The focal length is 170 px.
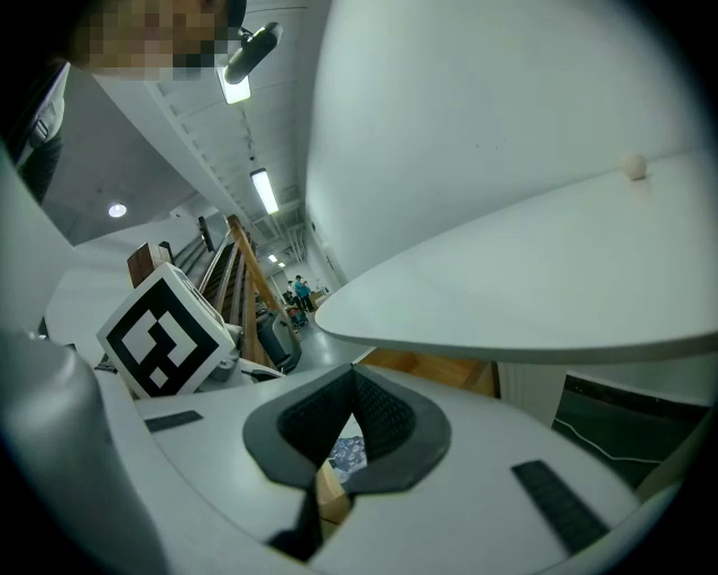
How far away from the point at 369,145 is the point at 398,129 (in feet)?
0.86

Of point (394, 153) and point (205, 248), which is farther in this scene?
point (205, 248)

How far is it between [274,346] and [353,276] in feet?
4.56

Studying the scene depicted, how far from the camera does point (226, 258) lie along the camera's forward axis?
1658 mm

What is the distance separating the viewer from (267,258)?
14.803ft

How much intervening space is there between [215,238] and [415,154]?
5700mm

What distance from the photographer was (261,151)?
1658 mm

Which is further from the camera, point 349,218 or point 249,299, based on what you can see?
point 249,299

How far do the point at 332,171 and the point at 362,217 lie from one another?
54.4cm

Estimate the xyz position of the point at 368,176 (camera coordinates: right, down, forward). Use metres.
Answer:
(0.078, -0.682, 0.987)

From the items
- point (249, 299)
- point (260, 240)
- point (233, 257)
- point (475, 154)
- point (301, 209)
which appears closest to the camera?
point (475, 154)

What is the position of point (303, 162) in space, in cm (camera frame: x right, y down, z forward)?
(-70.6, -161.3, 194.0)

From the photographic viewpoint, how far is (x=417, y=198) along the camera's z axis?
743mm

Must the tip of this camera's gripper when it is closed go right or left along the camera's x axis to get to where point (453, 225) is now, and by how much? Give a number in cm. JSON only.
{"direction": "right", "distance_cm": 41.8}

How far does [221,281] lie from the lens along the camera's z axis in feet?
3.94

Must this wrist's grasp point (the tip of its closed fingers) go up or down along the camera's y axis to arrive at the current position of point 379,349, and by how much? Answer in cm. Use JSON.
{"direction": "down", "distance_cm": 9.0}

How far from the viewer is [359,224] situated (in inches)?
57.33

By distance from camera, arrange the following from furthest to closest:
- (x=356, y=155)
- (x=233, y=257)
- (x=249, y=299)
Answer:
(x=249, y=299) → (x=233, y=257) → (x=356, y=155)

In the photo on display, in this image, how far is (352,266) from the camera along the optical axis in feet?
7.45

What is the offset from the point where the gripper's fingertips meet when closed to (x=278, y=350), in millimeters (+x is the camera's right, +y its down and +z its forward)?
(-903, 742, 1713)

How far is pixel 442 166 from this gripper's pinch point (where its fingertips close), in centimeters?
74.6

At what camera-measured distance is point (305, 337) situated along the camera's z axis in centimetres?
317.0

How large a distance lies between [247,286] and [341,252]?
135.5 centimetres

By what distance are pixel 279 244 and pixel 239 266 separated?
108.83 inches

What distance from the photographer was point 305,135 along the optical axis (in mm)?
1450

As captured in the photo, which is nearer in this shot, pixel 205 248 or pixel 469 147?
pixel 469 147

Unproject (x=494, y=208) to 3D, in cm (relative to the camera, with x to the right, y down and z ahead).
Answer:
(46.3, -25.1, 45.2)
